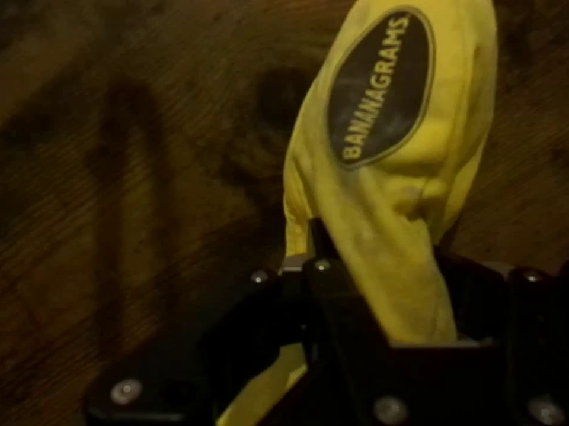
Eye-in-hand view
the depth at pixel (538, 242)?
19.6 centimetres
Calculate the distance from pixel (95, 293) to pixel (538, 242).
19.8 centimetres
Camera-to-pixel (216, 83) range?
17.9 centimetres
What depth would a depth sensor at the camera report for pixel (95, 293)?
18.9 centimetres
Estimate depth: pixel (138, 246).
18.7 centimetres
